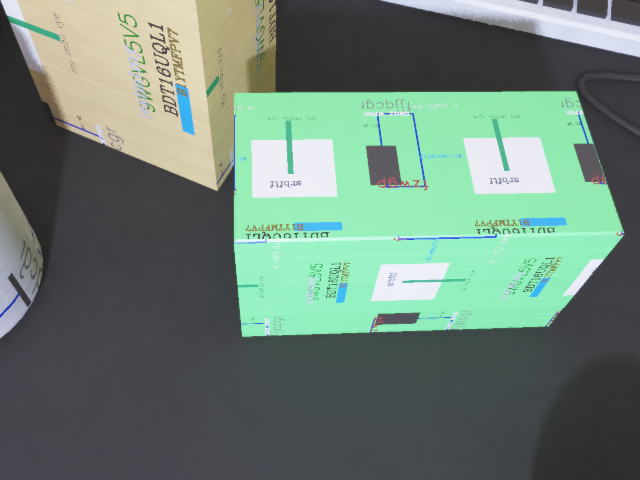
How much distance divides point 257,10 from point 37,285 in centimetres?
14.5

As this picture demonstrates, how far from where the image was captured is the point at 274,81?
1.125 ft

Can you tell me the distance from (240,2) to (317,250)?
4.15 inches

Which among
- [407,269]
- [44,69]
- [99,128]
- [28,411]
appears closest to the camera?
[407,269]

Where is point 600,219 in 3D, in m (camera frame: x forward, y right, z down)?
(0.237, 0.096, -0.007)

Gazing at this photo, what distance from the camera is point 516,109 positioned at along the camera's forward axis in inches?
10.27

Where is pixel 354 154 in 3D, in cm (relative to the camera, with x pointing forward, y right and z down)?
(24.5, 1.2, -3.0)

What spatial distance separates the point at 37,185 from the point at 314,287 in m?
0.152

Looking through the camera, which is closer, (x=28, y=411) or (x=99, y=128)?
(x=28, y=411)

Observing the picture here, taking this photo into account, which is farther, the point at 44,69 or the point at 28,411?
the point at 44,69

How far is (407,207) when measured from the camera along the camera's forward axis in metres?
0.235

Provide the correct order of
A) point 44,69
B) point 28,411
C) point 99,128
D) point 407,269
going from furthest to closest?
point 99,128 → point 44,69 → point 28,411 → point 407,269

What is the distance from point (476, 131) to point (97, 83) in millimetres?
160

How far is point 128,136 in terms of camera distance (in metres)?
0.321

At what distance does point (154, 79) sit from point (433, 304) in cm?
14.2

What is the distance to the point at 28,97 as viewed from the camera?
35.0 centimetres

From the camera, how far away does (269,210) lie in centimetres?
23.1

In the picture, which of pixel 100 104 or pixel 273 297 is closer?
pixel 273 297

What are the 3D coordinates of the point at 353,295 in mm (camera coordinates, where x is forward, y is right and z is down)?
(262, 13, 21)

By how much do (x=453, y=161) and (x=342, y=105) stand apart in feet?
0.151

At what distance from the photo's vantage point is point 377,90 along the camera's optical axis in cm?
36.6

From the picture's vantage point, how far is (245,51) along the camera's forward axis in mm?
292

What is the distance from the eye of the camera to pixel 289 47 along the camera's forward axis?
0.379 m
